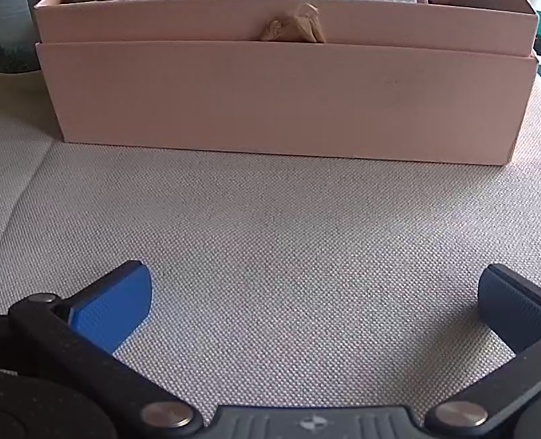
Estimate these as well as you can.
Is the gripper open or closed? The gripper is open.
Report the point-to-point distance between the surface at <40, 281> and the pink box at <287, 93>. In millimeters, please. 116mm
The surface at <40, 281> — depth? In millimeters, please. 166mm
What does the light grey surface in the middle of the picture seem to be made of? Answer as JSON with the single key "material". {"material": "woven fabric"}
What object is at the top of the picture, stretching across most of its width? A pink box
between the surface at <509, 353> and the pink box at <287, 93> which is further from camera The pink box at <287, 93>
